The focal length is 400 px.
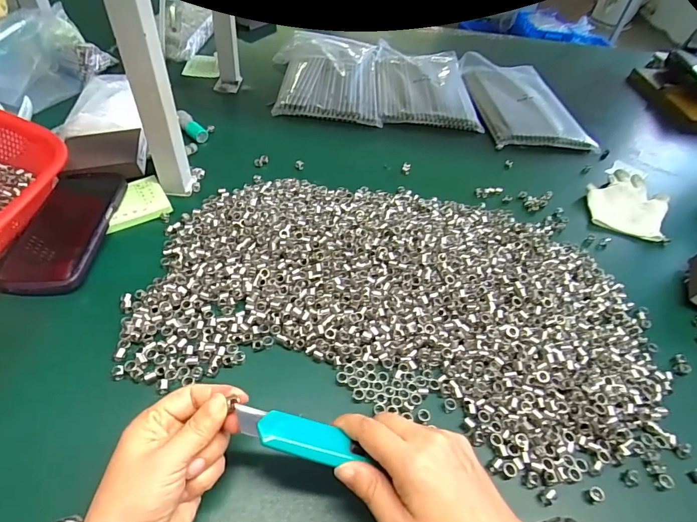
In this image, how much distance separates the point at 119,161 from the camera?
49.1cm

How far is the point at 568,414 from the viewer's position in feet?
1.134

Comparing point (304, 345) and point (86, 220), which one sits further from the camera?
point (86, 220)

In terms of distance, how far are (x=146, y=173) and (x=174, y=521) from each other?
41.5cm

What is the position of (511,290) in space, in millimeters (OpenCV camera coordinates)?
(175, 31, 428)

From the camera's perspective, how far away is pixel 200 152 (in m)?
0.583

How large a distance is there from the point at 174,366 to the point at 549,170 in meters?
0.614

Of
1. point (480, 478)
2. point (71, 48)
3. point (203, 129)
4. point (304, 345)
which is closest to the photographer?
point (480, 478)

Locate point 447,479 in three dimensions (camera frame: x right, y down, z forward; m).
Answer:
(0.059, 0.130, 0.236)

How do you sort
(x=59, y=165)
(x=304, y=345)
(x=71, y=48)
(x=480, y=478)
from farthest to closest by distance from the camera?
(x=71, y=48) > (x=59, y=165) > (x=304, y=345) > (x=480, y=478)

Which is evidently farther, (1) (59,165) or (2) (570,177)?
(2) (570,177)

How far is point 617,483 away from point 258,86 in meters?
0.773

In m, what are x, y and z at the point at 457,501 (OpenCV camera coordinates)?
(0.063, 0.139, 0.231)

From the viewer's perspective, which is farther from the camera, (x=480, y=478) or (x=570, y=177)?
(x=570, y=177)

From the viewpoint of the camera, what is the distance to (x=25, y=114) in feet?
1.883

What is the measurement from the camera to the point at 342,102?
0.700 meters

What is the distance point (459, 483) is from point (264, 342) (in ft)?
0.666

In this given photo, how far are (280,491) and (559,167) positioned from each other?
0.634m

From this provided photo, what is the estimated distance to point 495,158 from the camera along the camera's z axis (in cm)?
67.0

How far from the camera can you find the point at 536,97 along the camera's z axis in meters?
0.789

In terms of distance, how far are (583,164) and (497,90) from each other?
0.780ft

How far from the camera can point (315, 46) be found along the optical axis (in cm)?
83.9

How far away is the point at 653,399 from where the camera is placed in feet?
1.211
